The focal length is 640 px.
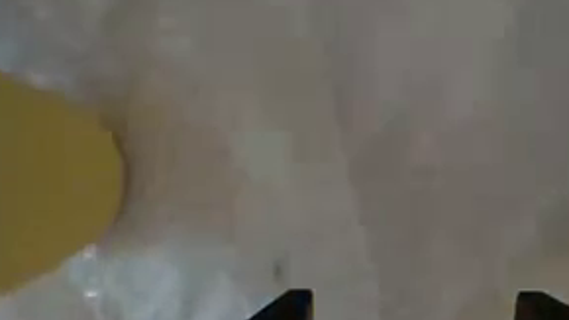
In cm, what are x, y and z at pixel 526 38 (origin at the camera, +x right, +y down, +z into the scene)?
(7.9, -4.0, 20.3)

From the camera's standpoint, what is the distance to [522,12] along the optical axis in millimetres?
204

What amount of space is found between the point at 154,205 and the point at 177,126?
3.4cm

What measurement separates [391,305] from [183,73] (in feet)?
0.396

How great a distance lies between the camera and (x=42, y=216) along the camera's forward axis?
8.94 inches

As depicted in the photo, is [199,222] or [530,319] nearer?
[530,319]

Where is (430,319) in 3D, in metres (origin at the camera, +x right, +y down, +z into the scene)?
(0.052, 0.057, 0.220)

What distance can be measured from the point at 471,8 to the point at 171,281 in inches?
6.21

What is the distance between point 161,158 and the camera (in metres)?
0.264

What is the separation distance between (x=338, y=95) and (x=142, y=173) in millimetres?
91

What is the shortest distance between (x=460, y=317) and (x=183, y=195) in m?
0.119

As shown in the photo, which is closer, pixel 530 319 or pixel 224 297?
pixel 530 319

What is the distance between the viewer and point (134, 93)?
26.8cm

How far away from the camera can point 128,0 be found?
0.877 feet

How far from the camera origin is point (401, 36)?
8.70 inches

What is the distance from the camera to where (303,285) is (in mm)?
241

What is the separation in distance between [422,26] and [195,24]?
0.090m

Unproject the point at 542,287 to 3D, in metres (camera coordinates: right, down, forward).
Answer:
(0.086, 0.043, 0.202)

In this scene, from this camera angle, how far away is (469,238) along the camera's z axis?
21.3cm

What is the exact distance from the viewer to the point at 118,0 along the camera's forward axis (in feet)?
0.884

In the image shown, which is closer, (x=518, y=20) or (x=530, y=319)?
(x=530, y=319)
